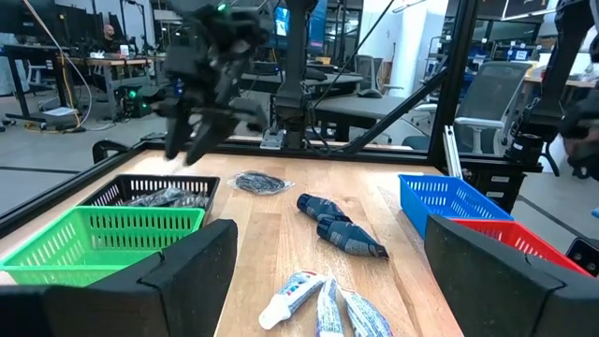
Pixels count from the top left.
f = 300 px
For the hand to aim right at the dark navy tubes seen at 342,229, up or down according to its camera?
down

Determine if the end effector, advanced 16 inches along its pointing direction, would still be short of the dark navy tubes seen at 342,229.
no

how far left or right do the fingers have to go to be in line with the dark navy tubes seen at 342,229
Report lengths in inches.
1.6 inches to the right

